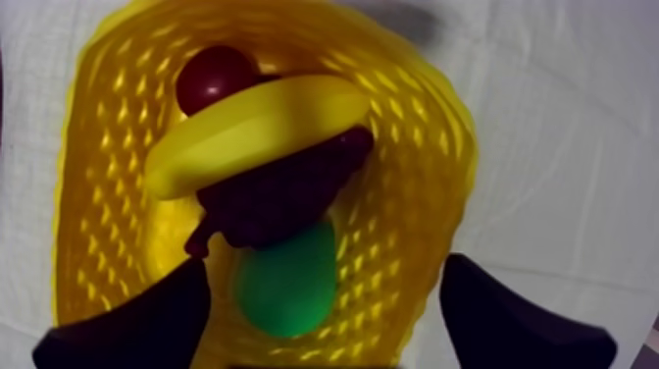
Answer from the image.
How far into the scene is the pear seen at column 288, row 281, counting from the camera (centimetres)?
21.5 centimetres.
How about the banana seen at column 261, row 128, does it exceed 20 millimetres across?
Yes.
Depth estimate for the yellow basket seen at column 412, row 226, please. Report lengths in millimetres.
202 millimetres.
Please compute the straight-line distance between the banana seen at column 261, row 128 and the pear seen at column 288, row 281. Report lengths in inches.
3.6 inches.
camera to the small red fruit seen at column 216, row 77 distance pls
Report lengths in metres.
0.185 metres.
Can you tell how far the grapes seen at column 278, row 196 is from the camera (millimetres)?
200 millimetres.
